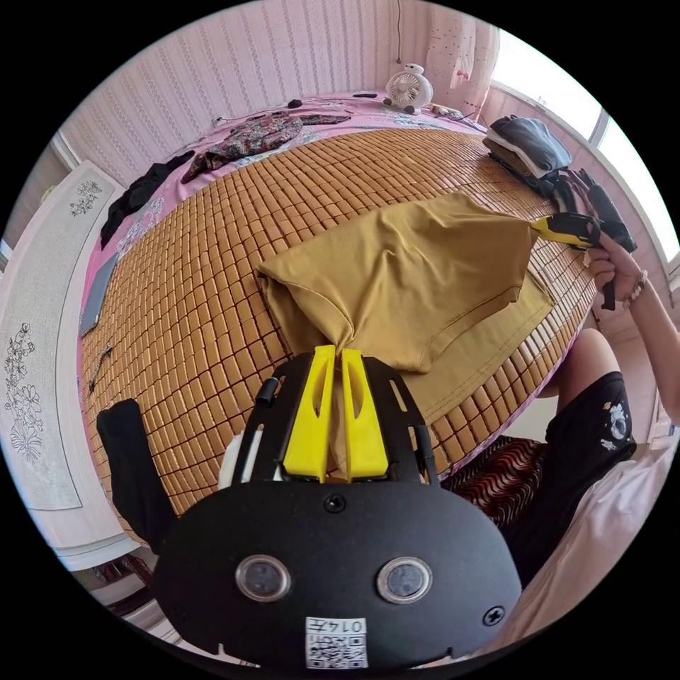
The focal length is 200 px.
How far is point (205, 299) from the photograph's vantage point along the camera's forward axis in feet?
1.00

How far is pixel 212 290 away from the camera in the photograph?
0.31m

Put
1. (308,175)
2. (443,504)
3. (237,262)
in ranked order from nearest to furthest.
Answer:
1. (443,504)
2. (237,262)
3. (308,175)

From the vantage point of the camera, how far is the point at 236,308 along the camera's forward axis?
0.982ft

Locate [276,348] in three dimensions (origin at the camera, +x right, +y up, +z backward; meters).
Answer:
(-0.095, -0.003, -0.275)

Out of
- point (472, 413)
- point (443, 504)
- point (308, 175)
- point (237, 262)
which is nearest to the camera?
point (443, 504)

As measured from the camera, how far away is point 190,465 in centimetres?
24.0

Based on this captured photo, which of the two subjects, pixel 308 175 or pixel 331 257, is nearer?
pixel 331 257

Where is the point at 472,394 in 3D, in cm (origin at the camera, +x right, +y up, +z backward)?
(18.8, -6.9, -24.9)

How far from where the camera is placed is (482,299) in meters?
0.27

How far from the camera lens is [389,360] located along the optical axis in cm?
25.0

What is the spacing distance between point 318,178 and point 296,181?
0.176ft

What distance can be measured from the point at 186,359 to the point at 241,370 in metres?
0.12

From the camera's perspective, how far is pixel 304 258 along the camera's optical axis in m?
0.28

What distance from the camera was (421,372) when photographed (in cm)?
25.9

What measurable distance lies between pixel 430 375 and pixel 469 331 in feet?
0.32

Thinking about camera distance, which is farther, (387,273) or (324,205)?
(324,205)

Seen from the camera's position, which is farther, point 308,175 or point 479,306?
point 308,175

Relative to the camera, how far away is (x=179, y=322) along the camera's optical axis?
0.30 metres

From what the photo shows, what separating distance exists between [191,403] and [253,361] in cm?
13.6

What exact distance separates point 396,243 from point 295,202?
0.792 ft

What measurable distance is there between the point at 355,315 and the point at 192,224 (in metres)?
0.50

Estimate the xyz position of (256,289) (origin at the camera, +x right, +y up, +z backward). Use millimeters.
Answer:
(-143, 95, -302)
